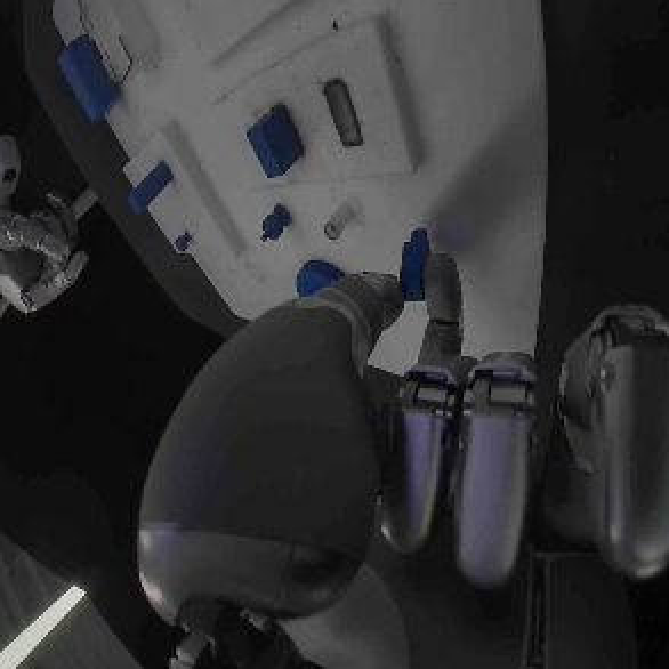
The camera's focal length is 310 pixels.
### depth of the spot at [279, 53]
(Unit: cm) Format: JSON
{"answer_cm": 11.8}

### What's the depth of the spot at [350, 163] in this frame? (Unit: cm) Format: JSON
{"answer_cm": 13.1}

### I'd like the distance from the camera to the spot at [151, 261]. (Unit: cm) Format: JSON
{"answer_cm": 58.3}

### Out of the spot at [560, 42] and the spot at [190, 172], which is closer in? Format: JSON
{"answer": "spot at [560, 42]"}

